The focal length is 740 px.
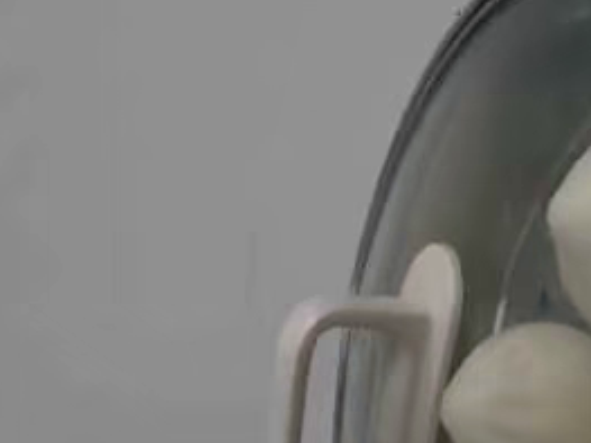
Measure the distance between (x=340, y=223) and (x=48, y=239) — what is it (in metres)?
0.216

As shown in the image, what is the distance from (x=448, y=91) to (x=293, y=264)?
267mm

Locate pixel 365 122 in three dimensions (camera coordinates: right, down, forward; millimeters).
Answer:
(49, -72, 571)

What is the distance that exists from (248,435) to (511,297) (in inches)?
10.57

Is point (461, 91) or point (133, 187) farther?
point (133, 187)

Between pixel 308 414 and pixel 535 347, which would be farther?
pixel 308 414

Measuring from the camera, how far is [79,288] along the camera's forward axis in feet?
1.709

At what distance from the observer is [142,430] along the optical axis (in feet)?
1.723

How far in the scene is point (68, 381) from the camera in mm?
515

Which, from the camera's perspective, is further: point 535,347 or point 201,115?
point 201,115

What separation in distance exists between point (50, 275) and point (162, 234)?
87 mm

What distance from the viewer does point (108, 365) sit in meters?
0.523

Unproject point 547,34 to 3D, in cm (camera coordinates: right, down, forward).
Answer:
(8.8, -6.5, 28.7)

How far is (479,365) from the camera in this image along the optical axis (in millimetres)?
304

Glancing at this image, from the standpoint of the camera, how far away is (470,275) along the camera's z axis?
34.4cm

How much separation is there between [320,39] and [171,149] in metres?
0.136

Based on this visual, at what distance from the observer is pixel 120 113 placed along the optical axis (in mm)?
534

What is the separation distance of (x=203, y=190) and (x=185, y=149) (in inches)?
1.27

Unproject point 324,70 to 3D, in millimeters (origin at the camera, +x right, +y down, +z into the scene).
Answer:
(19, -110, 567)

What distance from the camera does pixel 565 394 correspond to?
10.75 inches

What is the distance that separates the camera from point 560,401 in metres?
0.273
